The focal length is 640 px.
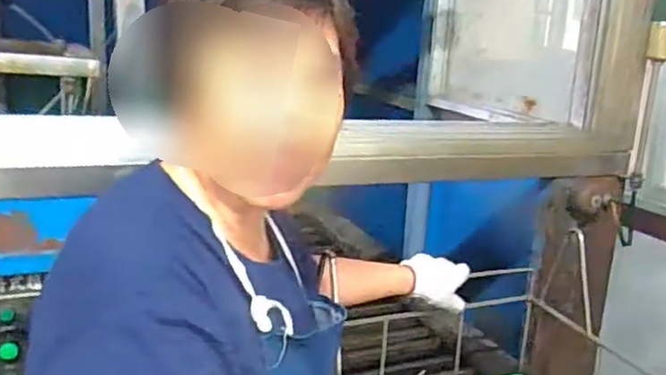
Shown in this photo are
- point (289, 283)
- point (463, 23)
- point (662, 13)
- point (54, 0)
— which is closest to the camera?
point (289, 283)

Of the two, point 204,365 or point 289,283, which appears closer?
point 204,365

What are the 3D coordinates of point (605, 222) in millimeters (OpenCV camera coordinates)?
(620, 81, 1409)

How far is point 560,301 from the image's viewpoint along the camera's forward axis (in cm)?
143.1

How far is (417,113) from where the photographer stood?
206.6 cm

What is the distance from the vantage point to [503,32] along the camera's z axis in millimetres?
1867

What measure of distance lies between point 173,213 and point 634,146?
1.131 metres

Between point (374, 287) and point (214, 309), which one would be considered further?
point (374, 287)

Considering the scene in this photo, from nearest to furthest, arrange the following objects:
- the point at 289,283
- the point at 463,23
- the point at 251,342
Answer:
1. the point at 251,342
2. the point at 289,283
3. the point at 463,23

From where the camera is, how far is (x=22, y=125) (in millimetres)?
1115

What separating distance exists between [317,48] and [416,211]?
5.448 feet

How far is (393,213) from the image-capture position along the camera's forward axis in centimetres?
227.4

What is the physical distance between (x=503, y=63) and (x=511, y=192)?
387 mm

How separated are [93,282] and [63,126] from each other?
2.144ft

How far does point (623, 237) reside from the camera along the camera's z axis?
1420mm

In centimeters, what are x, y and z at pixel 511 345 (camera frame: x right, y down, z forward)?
(42.4, 37.7, 149.1)

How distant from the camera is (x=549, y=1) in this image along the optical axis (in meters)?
1.710

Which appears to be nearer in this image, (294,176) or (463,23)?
(294,176)

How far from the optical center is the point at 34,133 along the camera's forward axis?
1112mm

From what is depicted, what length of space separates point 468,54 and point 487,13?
0.142m

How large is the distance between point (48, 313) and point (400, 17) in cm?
179.8

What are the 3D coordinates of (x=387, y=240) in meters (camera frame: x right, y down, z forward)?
(0.198, 0.192, 2.297)

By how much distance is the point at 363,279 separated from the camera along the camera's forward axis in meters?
1.125
